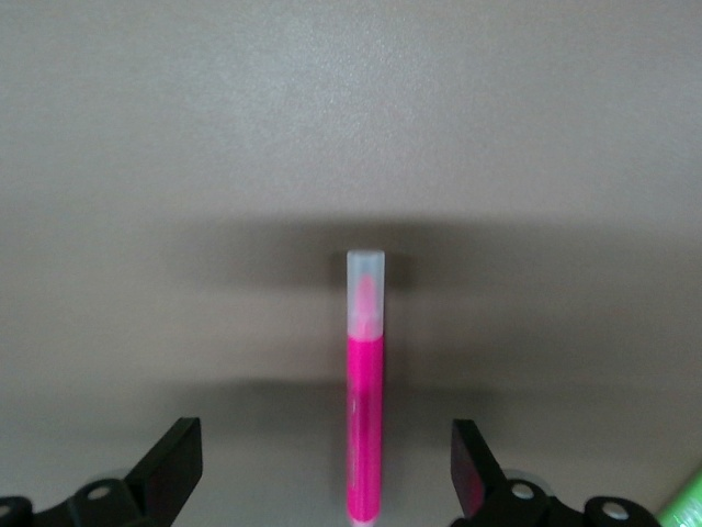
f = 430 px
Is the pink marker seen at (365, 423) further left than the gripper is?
No
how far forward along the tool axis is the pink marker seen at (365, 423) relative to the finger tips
2 centimetres
